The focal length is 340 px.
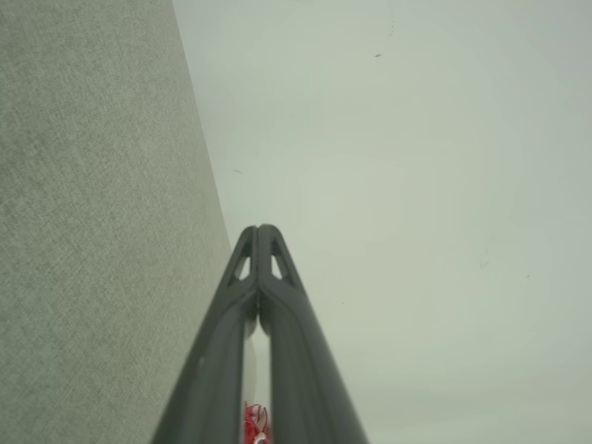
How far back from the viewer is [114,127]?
0.720ft

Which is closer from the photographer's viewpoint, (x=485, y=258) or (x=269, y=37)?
(x=269, y=37)

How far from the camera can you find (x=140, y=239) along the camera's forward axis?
245mm

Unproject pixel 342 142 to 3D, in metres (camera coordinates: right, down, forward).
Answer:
(0.072, -0.126, 0.545)

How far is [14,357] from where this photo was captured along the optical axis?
0.434ft

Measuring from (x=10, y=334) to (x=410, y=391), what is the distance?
863 mm

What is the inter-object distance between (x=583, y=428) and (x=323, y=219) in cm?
85.0

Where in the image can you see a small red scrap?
(255, 433)

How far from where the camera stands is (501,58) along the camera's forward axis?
1.627 ft

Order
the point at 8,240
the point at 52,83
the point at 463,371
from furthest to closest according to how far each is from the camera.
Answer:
1. the point at 463,371
2. the point at 52,83
3. the point at 8,240

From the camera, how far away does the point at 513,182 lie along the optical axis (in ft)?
1.87

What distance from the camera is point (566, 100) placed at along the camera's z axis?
51.2 centimetres

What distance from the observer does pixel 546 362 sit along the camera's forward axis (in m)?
0.75

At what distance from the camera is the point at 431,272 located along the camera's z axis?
65.7 cm

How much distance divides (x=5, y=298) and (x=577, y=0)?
0.67 m

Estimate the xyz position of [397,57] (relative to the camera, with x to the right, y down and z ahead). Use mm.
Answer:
(143, -236, 500)

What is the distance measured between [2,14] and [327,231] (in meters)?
0.54

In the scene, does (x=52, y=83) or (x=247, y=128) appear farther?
(x=247, y=128)
